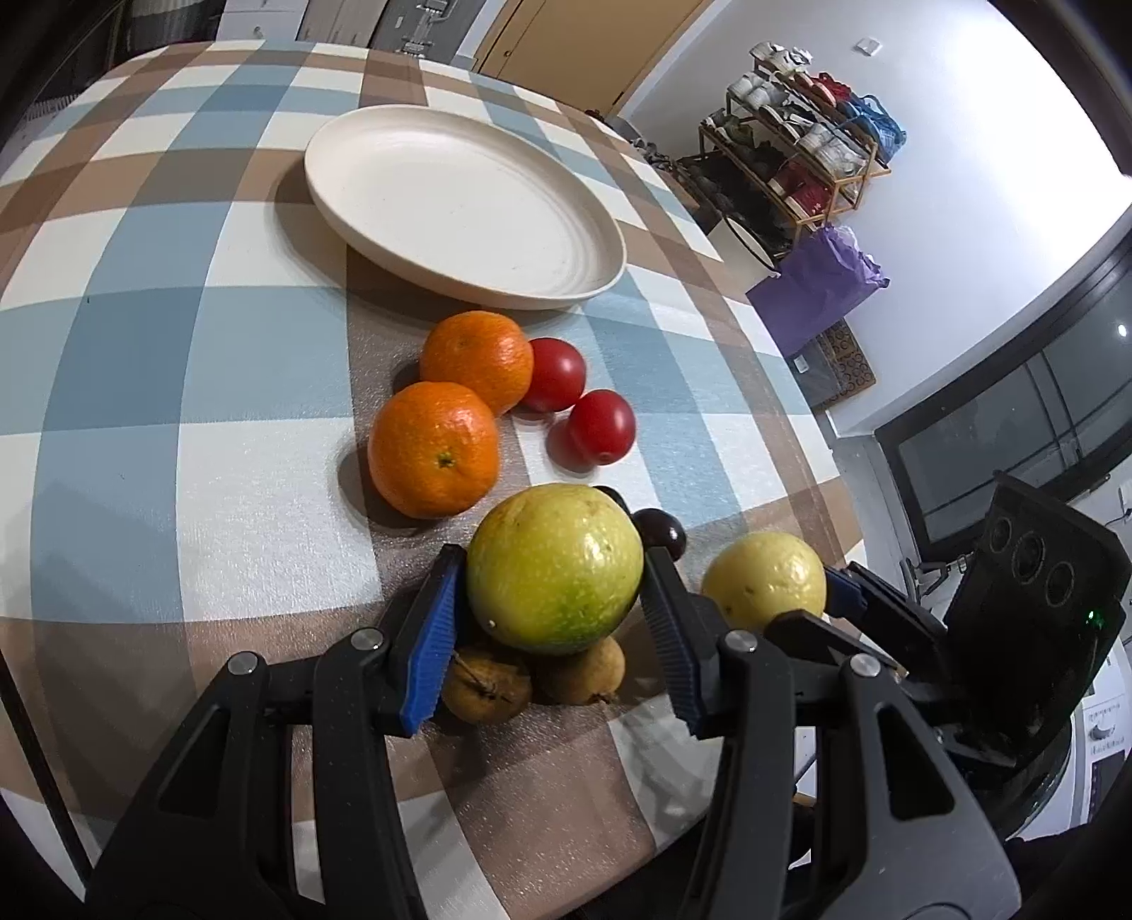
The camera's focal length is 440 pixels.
1. If the yellower fruit at <765, 581> is towed to the right on screen, is it being pulled toward the large green-yellow fruit at <556, 577>?
No
2. After mirroring the image left-to-right, would the yellower fruit at <765, 581> sit to the right or left of the large green-yellow fruit at <556, 577>?
Left
